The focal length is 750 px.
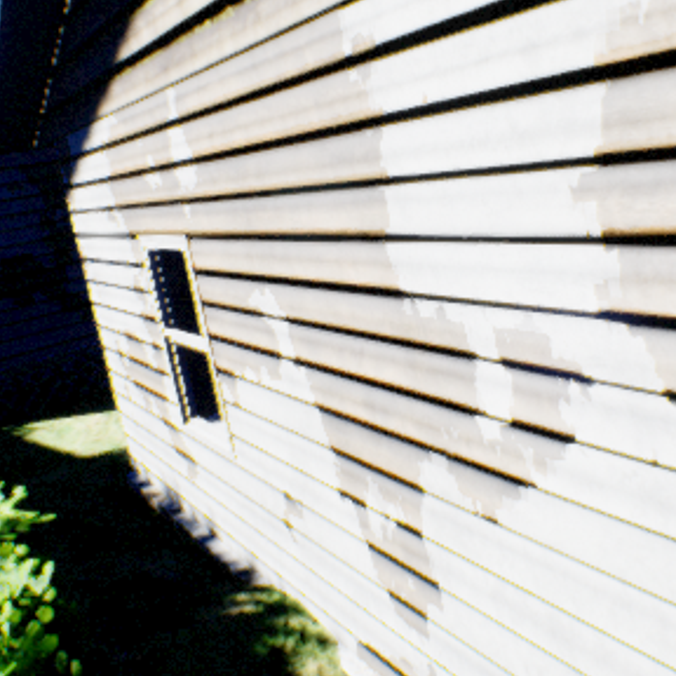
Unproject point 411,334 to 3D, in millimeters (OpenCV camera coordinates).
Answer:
(319, -22, 3124)

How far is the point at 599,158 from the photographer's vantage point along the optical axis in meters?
2.03

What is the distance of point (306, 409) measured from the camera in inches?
167

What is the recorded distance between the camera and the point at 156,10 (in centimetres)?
449

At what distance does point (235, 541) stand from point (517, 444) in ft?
12.1

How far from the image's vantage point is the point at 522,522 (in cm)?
285

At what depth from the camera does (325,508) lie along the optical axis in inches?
173

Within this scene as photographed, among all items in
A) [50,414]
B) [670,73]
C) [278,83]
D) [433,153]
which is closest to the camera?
[670,73]

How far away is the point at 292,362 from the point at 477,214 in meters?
1.90

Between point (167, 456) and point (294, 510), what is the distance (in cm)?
254

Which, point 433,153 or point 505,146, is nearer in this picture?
point 505,146

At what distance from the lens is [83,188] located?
23.2 ft

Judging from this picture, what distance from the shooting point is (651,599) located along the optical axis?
239 cm

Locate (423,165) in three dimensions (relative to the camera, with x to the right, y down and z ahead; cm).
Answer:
(33, -65, 273)

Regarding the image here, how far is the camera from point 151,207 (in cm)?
556

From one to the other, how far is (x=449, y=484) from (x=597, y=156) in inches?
64.9

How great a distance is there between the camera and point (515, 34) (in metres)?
2.16

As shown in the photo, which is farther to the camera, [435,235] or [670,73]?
[435,235]

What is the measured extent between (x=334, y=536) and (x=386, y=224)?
2063 mm

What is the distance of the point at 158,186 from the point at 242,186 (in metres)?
1.40

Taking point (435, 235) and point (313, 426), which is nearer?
point (435, 235)

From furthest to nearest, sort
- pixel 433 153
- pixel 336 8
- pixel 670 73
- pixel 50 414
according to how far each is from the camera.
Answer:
pixel 50 414 → pixel 336 8 → pixel 433 153 → pixel 670 73

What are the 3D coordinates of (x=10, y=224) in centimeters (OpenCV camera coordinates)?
(-488, -178, 1195)
